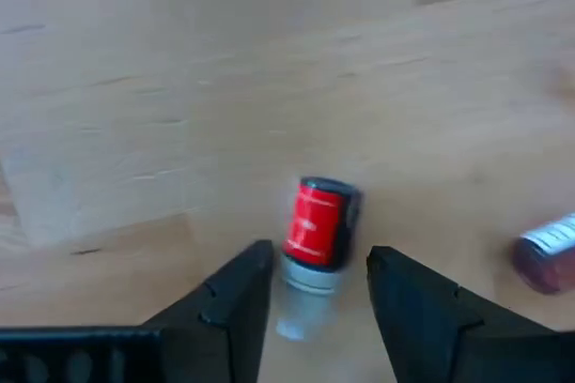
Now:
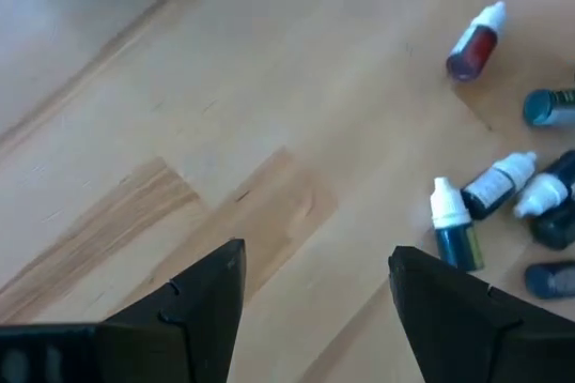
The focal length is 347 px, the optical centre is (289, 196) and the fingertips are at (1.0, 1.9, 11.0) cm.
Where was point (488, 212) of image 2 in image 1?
out of view
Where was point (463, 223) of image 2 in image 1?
out of view
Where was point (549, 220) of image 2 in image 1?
out of view
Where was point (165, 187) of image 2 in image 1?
out of view
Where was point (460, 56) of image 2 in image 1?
[541, 261]
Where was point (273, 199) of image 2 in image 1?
[133, 275]
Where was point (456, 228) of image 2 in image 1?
out of view
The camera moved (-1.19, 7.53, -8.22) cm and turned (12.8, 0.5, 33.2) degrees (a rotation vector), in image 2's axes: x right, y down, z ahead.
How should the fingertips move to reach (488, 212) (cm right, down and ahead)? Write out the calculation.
Same point in image 1: out of view, so can't triangulate
Depth ≈ 17.2 cm
Right of the camera = (x − centre x) × depth / focal length = (488 − 289) × 17.2 / 347 = 9.9 cm
Down from the camera = (y − centre y) × depth / focal length = (212 − 196) × 17.2 / 347 = 0.8 cm
From the fingertips = (right, down, depth) − fingertips = (9.9, 0.8, 17.2) − (1.0, 1.9, 11.0) = (8.9, -1.1, 6.2) cm
Between the fingers? no
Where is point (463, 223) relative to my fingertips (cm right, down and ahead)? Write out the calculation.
Same point in image 1: out of view, so can't triangulate
Depth ≈ 16.8 cm
Right of the camera = (x − centre x) × depth / focal length = (463 − 289) × 16.8 / 347 = 8.4 cm
Down from the camera = (y − centre y) × depth / focal length = (223 − 196) × 16.8 / 347 = 1.3 cm
From the fingertips = (right, down, depth) − fingertips = (8.4, 1.3, 16.8) − (1.0, 1.9, 11.0) = (7.4, -0.6, 5.8) cm
Between the fingers? no
